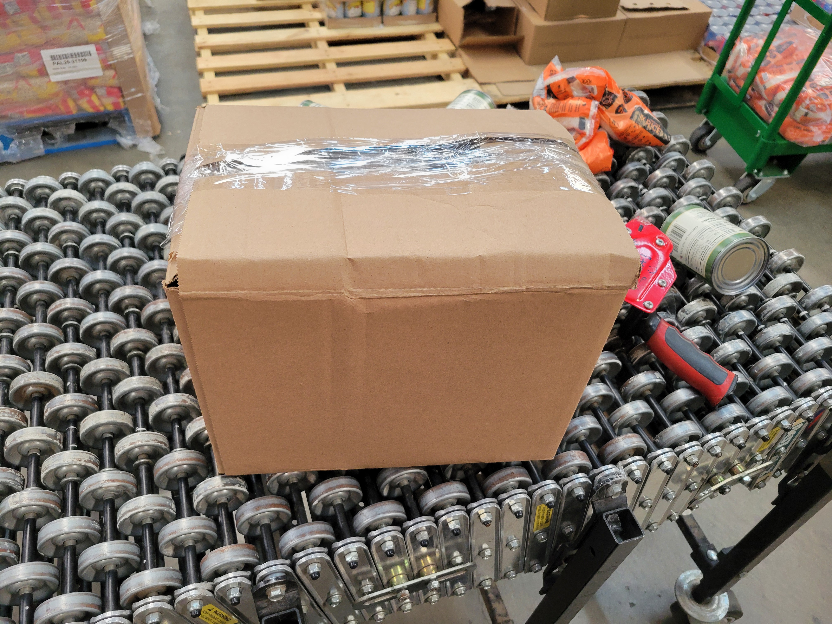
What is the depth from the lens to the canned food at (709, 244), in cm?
79.2
